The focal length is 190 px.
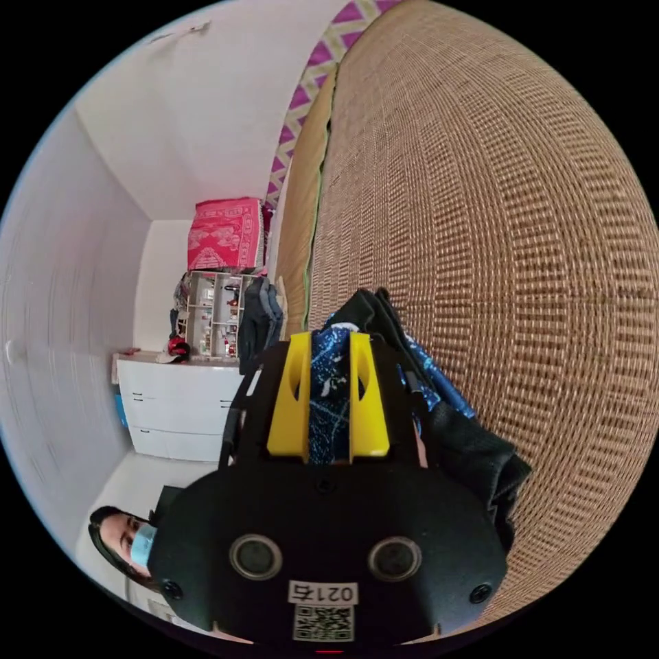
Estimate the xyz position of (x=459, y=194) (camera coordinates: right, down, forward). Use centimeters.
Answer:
(11.6, -12.7, 12.6)

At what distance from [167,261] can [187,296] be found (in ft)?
2.43

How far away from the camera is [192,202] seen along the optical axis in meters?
1.76

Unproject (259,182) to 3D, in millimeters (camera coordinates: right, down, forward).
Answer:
(-802, -1669, 1673)

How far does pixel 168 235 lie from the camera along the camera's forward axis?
2030mm

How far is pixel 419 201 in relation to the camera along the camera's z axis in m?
0.17

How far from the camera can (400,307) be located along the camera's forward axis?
20.8 cm

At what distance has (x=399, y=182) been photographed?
0.20 meters

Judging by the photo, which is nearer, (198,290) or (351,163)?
(351,163)

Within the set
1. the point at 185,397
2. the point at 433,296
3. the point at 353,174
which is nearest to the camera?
the point at 433,296

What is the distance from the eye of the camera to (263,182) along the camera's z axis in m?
1.68

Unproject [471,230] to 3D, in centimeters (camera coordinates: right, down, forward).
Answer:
(11.6, -8.6, 12.3)

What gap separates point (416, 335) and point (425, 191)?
158 millimetres

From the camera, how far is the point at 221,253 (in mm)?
2029

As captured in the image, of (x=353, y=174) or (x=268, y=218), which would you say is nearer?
(x=353, y=174)

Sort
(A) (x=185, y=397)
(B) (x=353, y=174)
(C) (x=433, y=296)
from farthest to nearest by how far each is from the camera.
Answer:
(A) (x=185, y=397)
(B) (x=353, y=174)
(C) (x=433, y=296)

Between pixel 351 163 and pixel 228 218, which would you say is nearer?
pixel 351 163

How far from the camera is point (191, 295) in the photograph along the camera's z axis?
214.4 cm

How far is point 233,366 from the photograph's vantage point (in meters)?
2.09

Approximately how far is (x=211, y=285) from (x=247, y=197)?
4.088ft

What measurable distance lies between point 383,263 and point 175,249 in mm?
3184

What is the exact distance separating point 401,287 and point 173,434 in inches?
114.29

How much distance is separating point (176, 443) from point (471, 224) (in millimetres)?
3067
